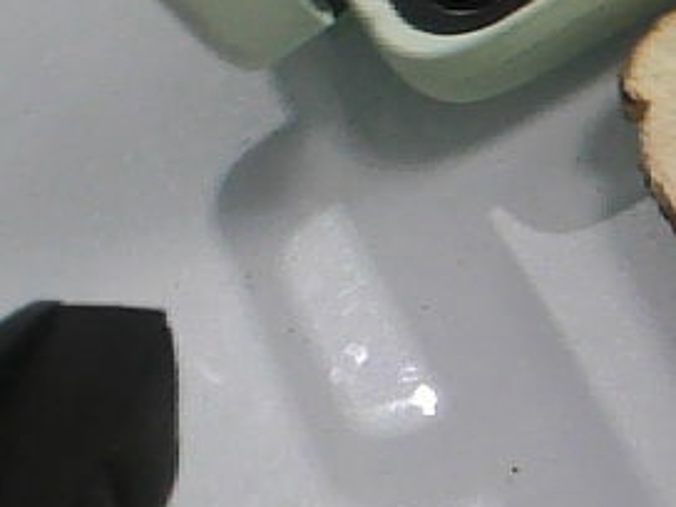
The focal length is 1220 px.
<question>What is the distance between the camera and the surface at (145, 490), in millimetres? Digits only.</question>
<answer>108</answer>
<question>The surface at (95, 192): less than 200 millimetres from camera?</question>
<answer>No.</answer>
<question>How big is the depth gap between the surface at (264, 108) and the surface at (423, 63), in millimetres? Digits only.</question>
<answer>99</answer>
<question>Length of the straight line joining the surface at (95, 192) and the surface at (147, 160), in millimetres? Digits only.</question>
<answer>23</answer>
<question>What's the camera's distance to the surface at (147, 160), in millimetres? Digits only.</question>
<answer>478</answer>
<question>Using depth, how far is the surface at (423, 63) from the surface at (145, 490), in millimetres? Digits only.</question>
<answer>275</answer>
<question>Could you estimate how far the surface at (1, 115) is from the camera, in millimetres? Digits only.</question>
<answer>527</answer>
